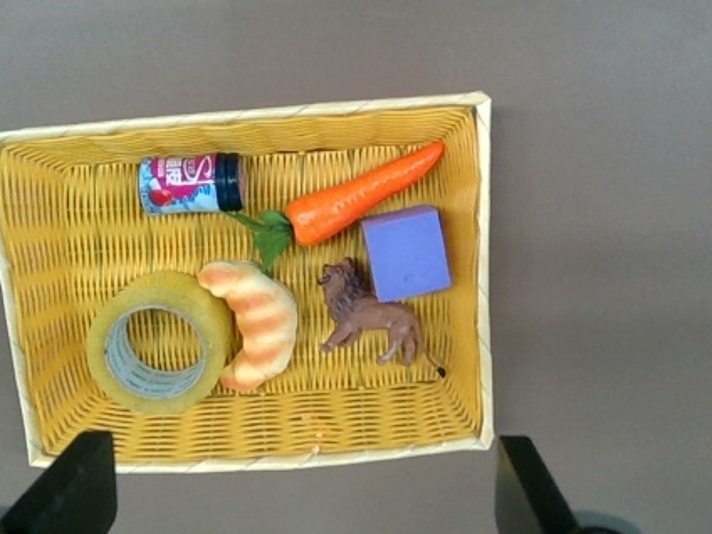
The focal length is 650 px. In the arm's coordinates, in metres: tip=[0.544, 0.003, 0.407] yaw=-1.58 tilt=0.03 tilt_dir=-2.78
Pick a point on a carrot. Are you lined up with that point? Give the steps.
Carrot: pixel (323, 212)
Going straight down, the gripper lands at: (331, 221)
Error right in the picture ≈ -0.007 m
Error up in the picture ≈ 0.007 m
Picture right, in the arm's axes = (cos(yaw), sin(yaw)) = (cos(-1.58), sin(-1.58)) = (-0.009, -1.000)
Picture up, in the arm's axes = (-sin(yaw), cos(yaw)) = (1.000, -0.009)
Move = error right × picture right + error up × picture up = -0.007 × (-0.009, -1.000) + 0.007 × (1.000, -0.009) = (0.007, 0.007) m
Target = tip + move = (0.544, 0.003) + (0.007, 0.007) = (0.551, 0.010) m
Distance to move = √(0.007² + 0.007²) = 0.010 m
Lined up (within 0.02 m)? 0.010 < 0.02, so yes
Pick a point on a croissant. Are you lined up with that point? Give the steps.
Croissant: pixel (262, 304)
Going straight down, the gripper lands at: (331, 221)
Error right in the picture ≈ -0.058 m
Error up in the picture ≈ -0.069 m
Picture right, in the arm's axes = (cos(yaw), sin(yaw)) = (cos(-1.58), sin(-1.58)) = (-0.009, -1.000)
Picture up, in the arm's axes = (-sin(yaw), cos(yaw)) = (1.000, -0.009)
Move = error right × picture right + error up × picture up = -0.058 × (-0.009, -1.000) + (-0.069) × (1.000, -0.009) = (-0.068, 0.059) m
Target = tip + move = (0.544, 0.003) + (-0.068, 0.059) = (0.476, 0.062) m
Distance to move = √((-0.068)² + 0.059²) = 0.090 m
Lined up (within 0.02 m)? 0.090 ≥ 0.02, so no
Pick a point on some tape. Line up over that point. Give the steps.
Tape: pixel (151, 392)
Going straight down, the gripper lands at: (331, 221)
Error right in the picture ≈ -0.153 m
Error up in the picture ≈ -0.142 m
Picture right, in the arm's axes = (cos(yaw), sin(yaw)) = (cos(-1.58), sin(-1.58)) = (-0.009, -1.000)
Picture up, in the arm's axes = (-sin(yaw), cos(yaw)) = (1.000, -0.009)
Move = error right × picture right + error up × picture up = -0.153 × (-0.009, -1.000) + (-0.142) × (1.000, -0.009) = (-0.141, 0.154) m
Target = tip + move = (0.544, 0.003) + (-0.141, 0.154) = (0.403, 0.157) m
Distance to move = √((-0.141)² + 0.154²) = 0.209 m
Lined up already (within 0.02 m)? 0.209 ≥ 0.02, so no
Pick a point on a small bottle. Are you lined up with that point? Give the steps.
Small bottle: pixel (204, 182)
Going straight down, the gripper lands at: (331, 221)
Error right in the picture ≈ -0.099 m
Error up in the picture ≈ 0.034 m
Picture right, in the arm's axes = (cos(yaw), sin(yaw)) = (cos(-1.58), sin(-1.58)) = (-0.009, -1.000)
Picture up, in the arm's axes = (-sin(yaw), cos(yaw)) = (1.000, -0.009)
Move = error right × picture right + error up × picture up = -0.099 × (-0.009, -1.000) + 0.034 × (1.000, -0.009) = (0.035, 0.099) m
Target = tip + move = (0.544, 0.003) + (0.035, 0.099) = (0.579, 0.102) m
Distance to move = √(0.035² + 0.099²) = 0.105 m
Lined up (within 0.02 m)? 0.105 ≥ 0.02, so no
